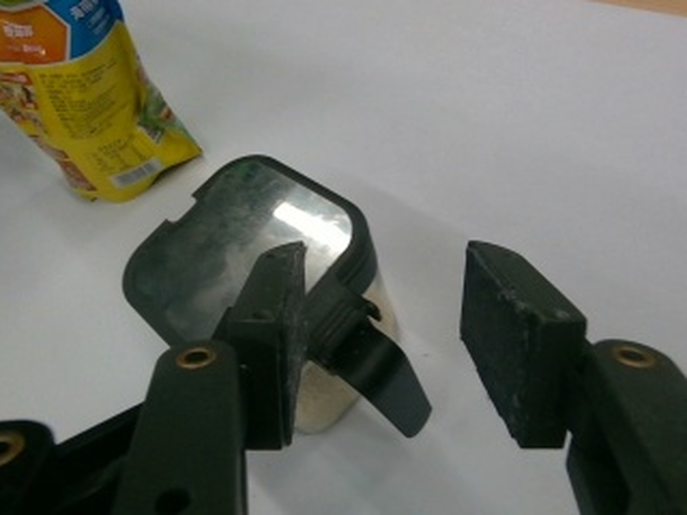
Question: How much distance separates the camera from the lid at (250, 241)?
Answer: 6.4in

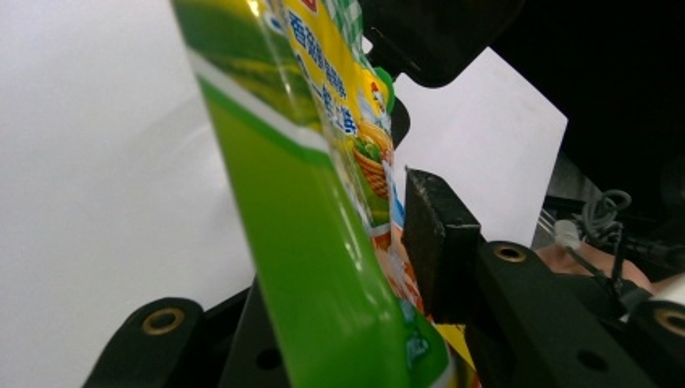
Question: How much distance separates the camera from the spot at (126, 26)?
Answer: 9.7in

